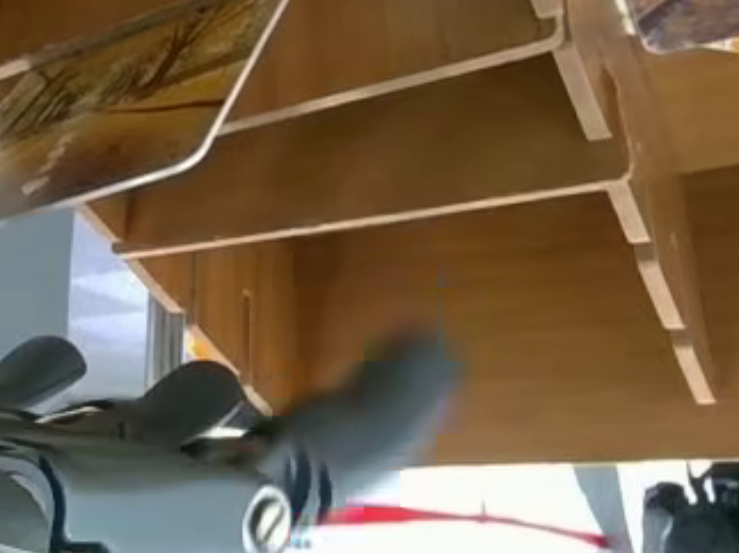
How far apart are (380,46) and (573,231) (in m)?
0.098

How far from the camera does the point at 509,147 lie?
0.564 feet

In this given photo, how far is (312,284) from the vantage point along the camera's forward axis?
27.0 cm

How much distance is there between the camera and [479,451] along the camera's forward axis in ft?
0.787

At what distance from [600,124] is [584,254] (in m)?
0.082

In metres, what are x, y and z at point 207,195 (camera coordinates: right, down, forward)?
(-0.033, -0.017, 0.198)

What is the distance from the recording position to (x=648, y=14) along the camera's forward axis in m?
0.197

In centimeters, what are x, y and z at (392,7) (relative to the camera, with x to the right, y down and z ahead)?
(0.3, -4.3, 16.0)

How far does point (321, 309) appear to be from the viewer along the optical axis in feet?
0.874

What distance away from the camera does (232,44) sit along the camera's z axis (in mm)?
130

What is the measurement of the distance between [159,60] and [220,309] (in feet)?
0.349

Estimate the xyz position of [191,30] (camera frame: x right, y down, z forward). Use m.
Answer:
(-0.026, -0.036, 0.142)

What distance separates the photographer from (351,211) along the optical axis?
182 mm

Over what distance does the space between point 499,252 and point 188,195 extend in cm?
8.4

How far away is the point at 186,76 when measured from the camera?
0.128 meters

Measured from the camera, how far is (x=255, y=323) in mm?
252
